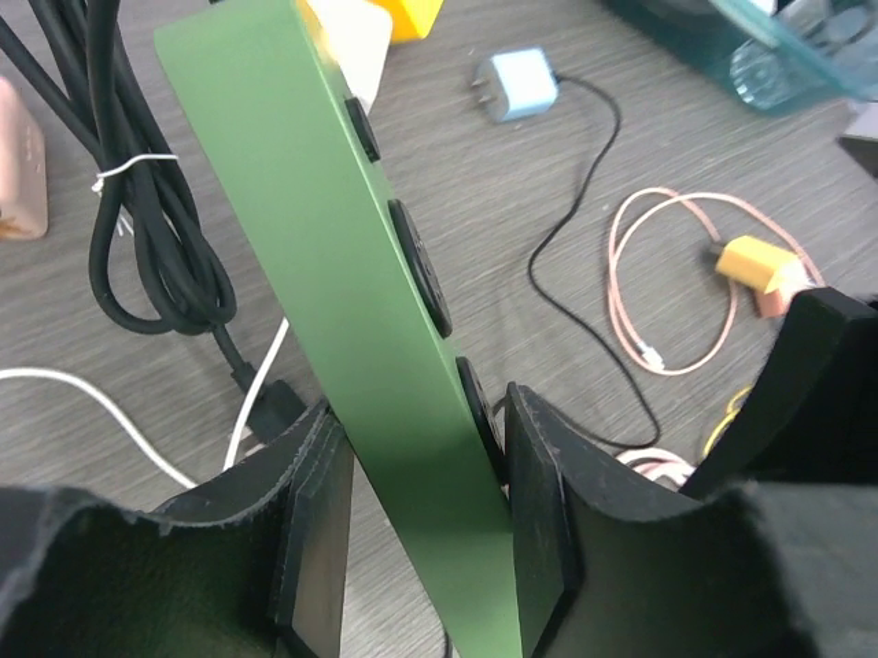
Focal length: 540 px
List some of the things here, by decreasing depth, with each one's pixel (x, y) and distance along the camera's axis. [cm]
teal plastic container: [808, 54], 41.1 cm
yellow block: [759, 265], 40.7 cm
white plastic object: [649, 354], 40.2 cm
white power adapter: [515, 85], 36.8 cm
white plastic object: [358, 32], 29.7 cm
white cable: [106, 402], 26.7 cm
white cable: [251, 395], 26.7 cm
white plastic object: [24, 196], 23.4 cm
thin black cable: [102, 102], 15.8 cm

